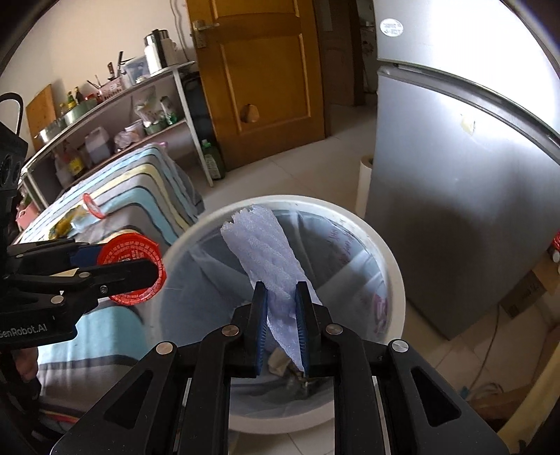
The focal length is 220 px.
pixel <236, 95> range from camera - 1011 millimetres
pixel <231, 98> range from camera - 1012 millimetres
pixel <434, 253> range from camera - 417 millimetres
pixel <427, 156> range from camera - 335 millimetres
